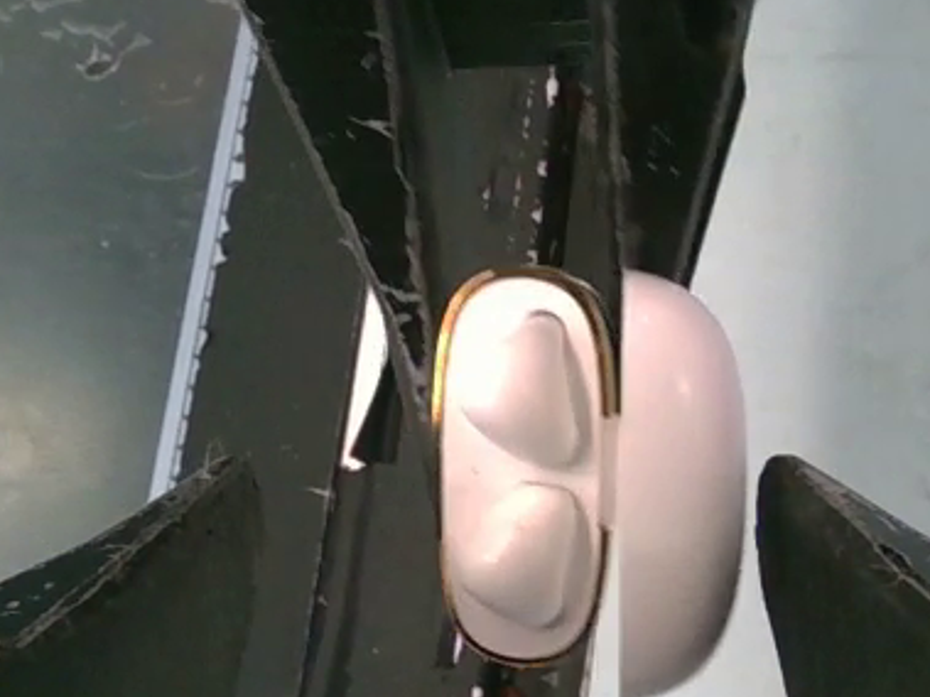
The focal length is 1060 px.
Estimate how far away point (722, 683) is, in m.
0.326
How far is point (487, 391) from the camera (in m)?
0.132
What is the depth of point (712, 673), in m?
0.327
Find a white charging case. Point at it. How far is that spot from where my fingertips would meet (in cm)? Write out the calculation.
Where the fingertips would meet: at (504, 482), depth: about 14.9 cm
White charging case: at (590, 487), depth: about 13.3 cm
Forward = object depth - fingertip depth = 13.3 - 14.9 = -1.6 cm
Right of the fingertips: about 1.1 cm
Down from the fingertips: about -0.1 cm
Distance = sqrt(forward^2 + right^2 + down^2) = sqrt((-1.6)^2 + 1.1^2 + (-0.1)^2) = 1.9 cm
